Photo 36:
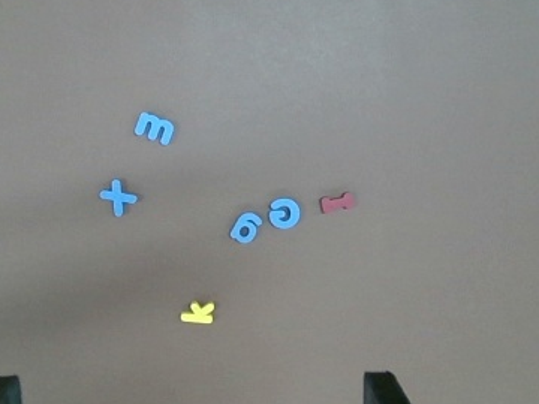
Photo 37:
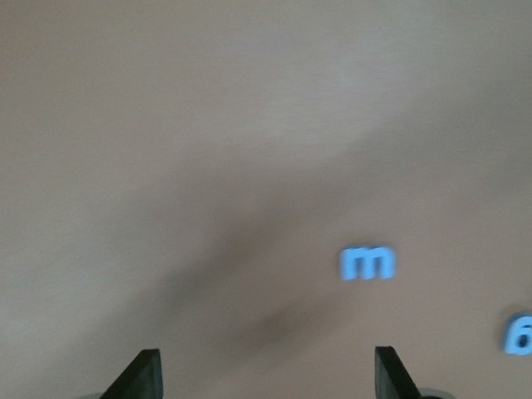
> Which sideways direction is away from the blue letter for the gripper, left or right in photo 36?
right
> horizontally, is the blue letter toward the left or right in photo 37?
right
